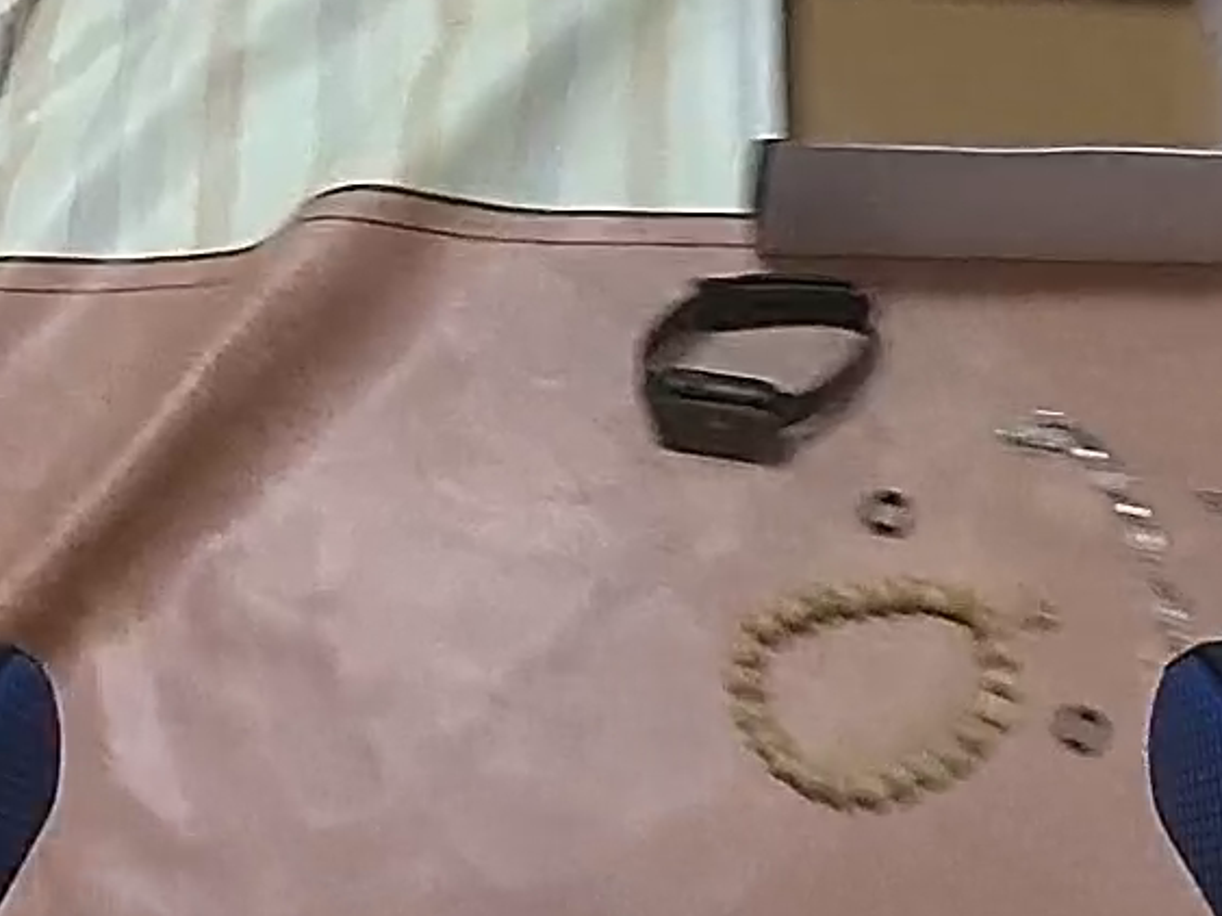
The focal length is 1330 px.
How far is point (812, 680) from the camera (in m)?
0.370
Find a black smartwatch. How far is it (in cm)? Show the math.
Pixel: (699, 409)
Opposite edges: (641, 358), (866, 376)
Size in the image = sqrt((866 - 641)**2 + (376 - 358)**2) = 226 px
Actual size ~ 7.0 cm
Distance from the camera = focal length * actual size / size in the image = 1330 * 7.0 / 226 = 41.2 cm
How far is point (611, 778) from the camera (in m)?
0.360
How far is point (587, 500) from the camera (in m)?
0.398
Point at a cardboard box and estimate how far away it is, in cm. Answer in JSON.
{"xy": [1025, 55], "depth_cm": 46.2}
